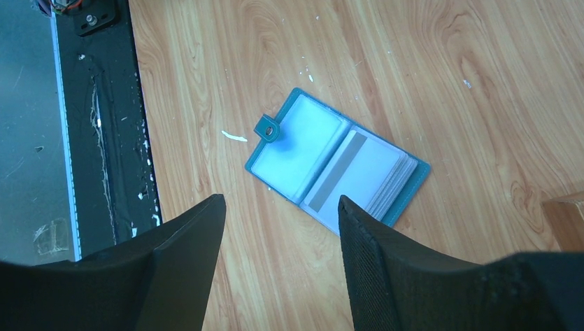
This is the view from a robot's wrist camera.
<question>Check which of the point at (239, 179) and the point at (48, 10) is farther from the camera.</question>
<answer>The point at (48, 10).</answer>
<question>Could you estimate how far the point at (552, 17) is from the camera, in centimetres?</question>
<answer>Roughly 27.2cm.</answer>
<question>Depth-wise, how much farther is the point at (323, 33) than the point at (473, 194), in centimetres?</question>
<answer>Roughly 5.6cm.</answer>
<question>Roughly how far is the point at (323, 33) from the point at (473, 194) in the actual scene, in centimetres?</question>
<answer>Roughly 22.1cm.</answer>
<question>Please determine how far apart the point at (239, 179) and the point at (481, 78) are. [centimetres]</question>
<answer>Roughly 26.1cm.</answer>
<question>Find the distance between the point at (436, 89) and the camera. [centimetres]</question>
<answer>Roughly 29.0cm.</answer>
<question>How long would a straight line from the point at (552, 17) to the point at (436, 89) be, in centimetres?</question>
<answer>Roughly 11.6cm.</answer>
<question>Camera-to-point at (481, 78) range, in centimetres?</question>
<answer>Roughly 28.1cm.</answer>
